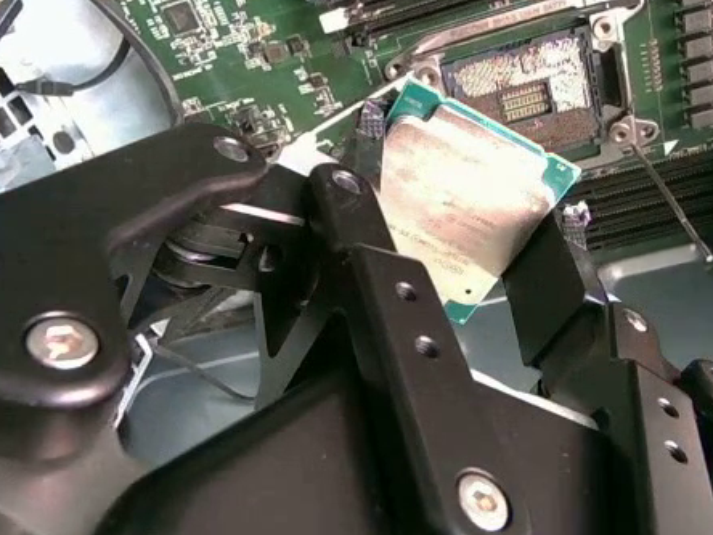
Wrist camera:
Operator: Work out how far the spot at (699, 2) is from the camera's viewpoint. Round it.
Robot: 22 cm
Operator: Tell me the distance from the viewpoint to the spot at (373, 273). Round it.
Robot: 9 cm
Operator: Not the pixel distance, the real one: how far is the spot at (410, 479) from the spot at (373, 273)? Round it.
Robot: 3 cm
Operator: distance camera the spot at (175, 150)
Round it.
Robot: 10 cm
